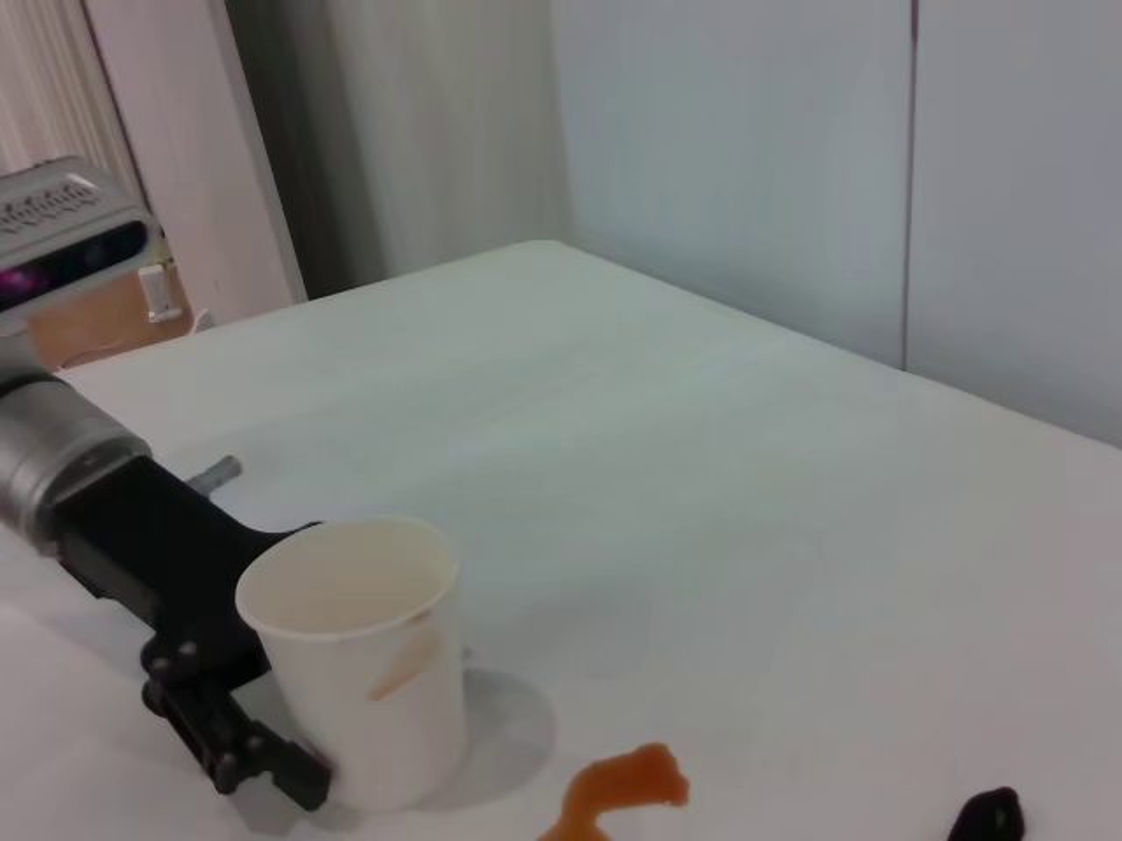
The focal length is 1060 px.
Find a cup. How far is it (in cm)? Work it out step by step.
Position in the image: (358, 649)
Opposite edges: (288, 702), (459, 615)
Apparent size = sqrt((459 - 288)**2 + (702 - 615)**2) = 192 px
Actual size ~ 6.2 cm
Depth = focal length * actual size / apparent size = 1060 * 6.2 / 192 = 34.2 cm
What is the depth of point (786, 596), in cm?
46.1
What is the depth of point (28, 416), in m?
0.42
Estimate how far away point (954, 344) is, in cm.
60.9
